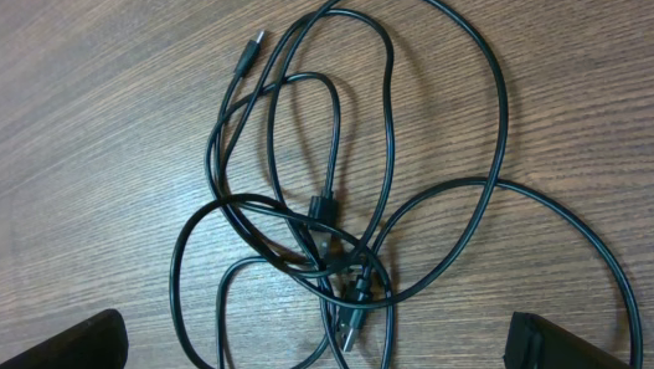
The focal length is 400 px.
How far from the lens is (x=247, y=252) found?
0.219 meters

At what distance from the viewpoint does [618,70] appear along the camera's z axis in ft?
0.512

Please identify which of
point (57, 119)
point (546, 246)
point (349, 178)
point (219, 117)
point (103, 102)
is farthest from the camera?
point (57, 119)

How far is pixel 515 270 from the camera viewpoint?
0.164 m

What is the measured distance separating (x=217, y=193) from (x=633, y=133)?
0.196 metres

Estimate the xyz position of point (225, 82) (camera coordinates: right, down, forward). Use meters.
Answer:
(-0.061, -0.061, 0.240)

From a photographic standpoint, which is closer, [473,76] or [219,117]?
[473,76]

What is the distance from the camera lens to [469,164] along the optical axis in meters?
0.176

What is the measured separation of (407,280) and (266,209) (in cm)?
7.4

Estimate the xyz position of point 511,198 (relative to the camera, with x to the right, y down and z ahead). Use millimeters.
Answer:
(77, 6, 167)

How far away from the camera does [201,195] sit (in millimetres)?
238

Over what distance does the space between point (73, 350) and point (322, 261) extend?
122 millimetres

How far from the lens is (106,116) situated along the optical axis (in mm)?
283

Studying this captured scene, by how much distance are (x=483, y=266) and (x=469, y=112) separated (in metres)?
0.067

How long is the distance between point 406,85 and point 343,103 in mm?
33

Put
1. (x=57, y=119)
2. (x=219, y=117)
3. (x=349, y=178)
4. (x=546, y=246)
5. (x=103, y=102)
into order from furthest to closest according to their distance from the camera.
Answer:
(x=57, y=119)
(x=103, y=102)
(x=219, y=117)
(x=349, y=178)
(x=546, y=246)

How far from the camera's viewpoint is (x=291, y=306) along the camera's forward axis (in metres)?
0.204

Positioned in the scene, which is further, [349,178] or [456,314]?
[349,178]

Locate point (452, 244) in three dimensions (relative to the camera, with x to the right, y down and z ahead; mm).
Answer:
(54, 26, 175)

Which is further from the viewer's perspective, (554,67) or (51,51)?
(51,51)

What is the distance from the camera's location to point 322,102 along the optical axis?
21.0cm

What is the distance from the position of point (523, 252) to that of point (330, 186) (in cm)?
8.9

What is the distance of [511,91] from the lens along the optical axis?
17.2 cm
